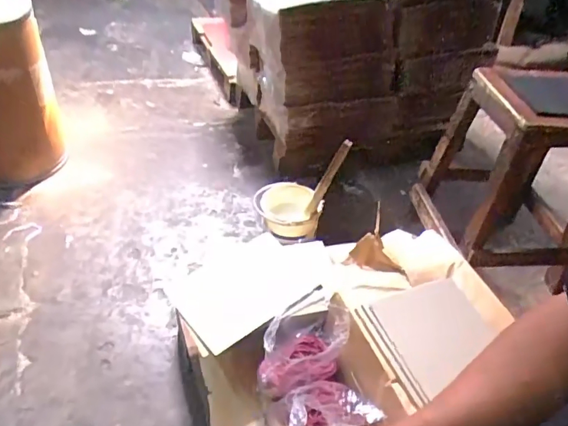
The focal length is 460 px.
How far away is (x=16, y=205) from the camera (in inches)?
59.65

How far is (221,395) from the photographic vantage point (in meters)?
0.937

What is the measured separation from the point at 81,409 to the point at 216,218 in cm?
71.3

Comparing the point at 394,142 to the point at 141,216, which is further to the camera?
the point at 394,142

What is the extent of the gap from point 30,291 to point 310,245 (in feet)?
2.628

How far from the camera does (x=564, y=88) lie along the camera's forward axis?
134.1cm

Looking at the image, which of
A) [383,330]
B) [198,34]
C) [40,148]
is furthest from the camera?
[198,34]

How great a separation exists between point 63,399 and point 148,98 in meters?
1.569

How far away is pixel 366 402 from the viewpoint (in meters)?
0.837

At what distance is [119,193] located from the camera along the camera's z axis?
1675 millimetres

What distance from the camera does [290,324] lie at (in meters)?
0.952

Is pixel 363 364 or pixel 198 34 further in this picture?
pixel 198 34

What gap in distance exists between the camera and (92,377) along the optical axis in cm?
111.9

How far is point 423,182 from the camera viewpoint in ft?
4.964

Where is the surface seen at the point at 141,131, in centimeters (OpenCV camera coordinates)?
(-64.7, -37.3, 208.0)

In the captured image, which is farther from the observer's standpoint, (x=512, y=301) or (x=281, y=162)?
(x=281, y=162)

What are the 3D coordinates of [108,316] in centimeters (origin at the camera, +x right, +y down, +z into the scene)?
(-47.7, 28.1, 124.2)

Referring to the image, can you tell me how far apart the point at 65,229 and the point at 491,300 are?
1.240m

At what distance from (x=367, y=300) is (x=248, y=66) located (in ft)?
3.726

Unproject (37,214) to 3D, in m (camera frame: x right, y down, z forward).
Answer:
(-0.824, 0.004, 1.532)

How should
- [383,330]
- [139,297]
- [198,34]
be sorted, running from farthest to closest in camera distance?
[198,34] > [139,297] > [383,330]

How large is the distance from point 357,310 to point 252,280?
0.466 meters

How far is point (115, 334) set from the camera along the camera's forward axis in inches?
47.37
